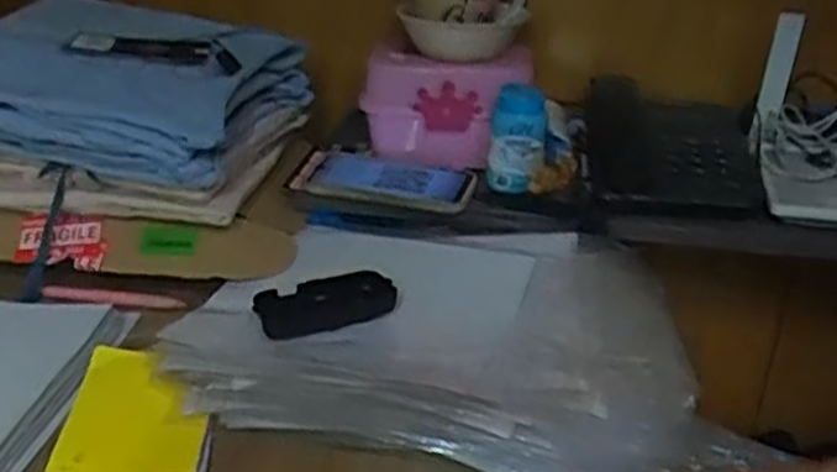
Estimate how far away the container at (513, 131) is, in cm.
81.1
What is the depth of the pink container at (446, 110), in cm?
86.0
